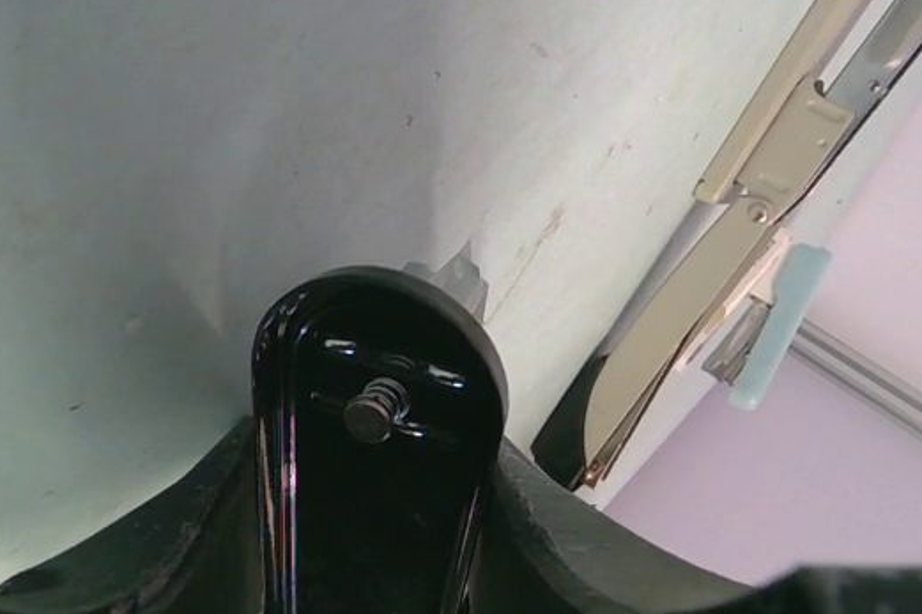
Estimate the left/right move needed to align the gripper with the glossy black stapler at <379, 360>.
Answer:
Right by 0.2 centimeters
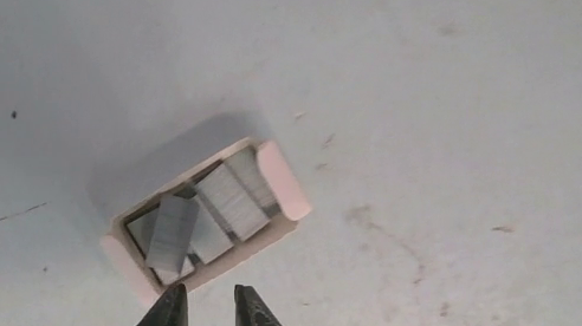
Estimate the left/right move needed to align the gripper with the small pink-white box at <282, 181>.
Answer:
Right by 2.4 centimeters
